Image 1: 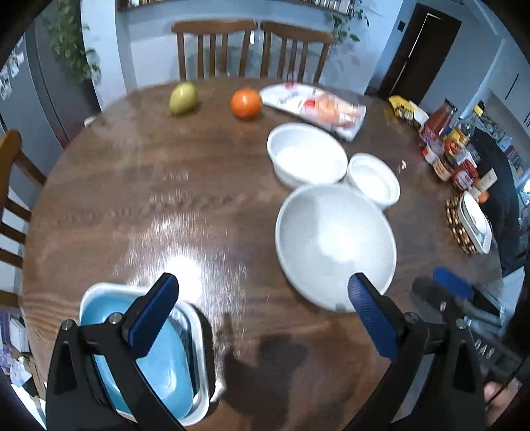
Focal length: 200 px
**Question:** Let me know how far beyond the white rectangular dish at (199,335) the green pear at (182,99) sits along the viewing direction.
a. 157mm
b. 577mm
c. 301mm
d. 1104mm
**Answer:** a.

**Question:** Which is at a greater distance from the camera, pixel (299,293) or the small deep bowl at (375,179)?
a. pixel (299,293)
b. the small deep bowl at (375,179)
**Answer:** b.

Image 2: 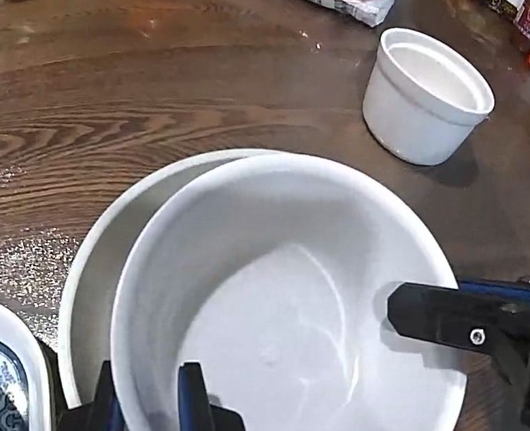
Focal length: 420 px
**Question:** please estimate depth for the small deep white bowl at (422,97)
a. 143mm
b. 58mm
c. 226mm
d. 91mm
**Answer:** c.

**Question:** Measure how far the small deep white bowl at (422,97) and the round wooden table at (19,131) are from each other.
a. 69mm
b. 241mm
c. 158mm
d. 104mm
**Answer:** b.

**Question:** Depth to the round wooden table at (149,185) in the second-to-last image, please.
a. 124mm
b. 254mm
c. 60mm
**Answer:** b.

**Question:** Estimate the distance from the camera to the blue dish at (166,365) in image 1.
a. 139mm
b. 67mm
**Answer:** a.

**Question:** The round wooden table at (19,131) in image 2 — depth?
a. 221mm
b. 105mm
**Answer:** a.

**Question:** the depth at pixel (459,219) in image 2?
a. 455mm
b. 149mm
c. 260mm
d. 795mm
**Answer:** c.

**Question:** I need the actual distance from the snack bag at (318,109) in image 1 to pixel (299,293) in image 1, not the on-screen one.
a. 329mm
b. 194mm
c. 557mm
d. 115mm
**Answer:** a.

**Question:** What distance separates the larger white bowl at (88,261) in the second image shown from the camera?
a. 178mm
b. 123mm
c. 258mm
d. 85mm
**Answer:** b.

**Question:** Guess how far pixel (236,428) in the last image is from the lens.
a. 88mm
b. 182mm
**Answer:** a.

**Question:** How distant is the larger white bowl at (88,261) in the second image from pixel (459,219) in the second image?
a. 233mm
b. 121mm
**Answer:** a.

